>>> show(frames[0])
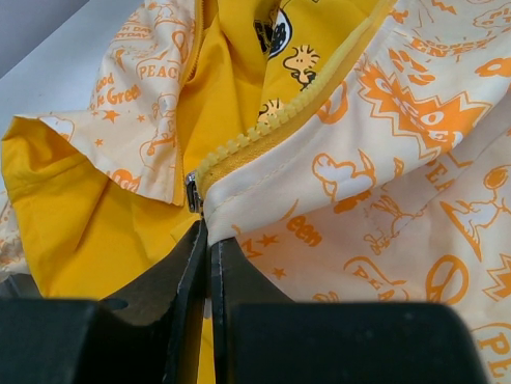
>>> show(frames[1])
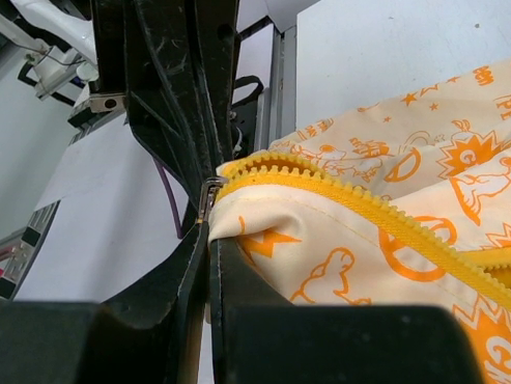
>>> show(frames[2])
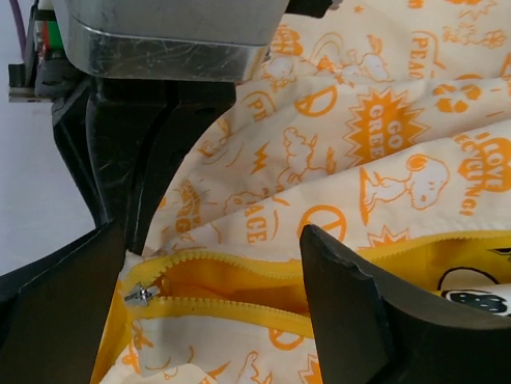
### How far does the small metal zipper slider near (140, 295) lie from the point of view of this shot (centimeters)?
18.5 centimetres.

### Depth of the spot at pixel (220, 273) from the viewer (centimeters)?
21.6 centimetres.

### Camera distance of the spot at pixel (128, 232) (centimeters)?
18.8 centimetres.

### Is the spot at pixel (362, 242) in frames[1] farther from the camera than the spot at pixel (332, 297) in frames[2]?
Yes.

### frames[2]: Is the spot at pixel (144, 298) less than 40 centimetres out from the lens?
Yes.

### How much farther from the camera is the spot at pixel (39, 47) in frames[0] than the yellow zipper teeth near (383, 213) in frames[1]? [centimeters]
52.1 centimetres.

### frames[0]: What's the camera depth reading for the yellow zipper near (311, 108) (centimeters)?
15.5 centimetres.

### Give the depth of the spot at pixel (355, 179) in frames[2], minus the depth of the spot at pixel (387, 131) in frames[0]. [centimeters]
8.4 centimetres.

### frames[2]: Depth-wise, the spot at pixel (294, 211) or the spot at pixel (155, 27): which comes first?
The spot at pixel (155, 27).

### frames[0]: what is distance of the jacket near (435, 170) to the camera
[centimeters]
22.6 centimetres.

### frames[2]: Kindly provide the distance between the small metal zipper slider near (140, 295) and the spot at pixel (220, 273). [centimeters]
4.6 centimetres.

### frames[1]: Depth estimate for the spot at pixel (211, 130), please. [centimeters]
17.6 centimetres.

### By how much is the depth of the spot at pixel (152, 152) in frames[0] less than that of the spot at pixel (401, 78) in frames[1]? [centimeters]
12.4 centimetres.

